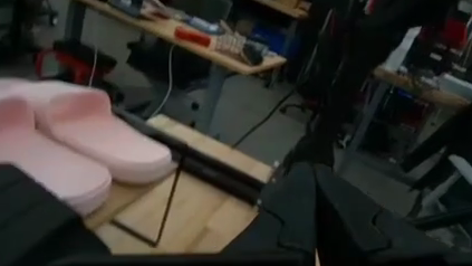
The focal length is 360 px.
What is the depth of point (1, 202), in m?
0.251
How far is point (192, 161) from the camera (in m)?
0.782
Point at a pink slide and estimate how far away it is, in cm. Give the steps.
Pixel: (78, 122)
Edge pixels: (23, 79), (168, 174)
Span in the image = √((168 - 23)² + (174 - 79)²) = 173 px
Real span ≈ 21.5 cm
Depth = focal length · real span / span in the image = 360 · 21.5 / 173 = 44.7 cm
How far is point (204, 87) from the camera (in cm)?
291.5
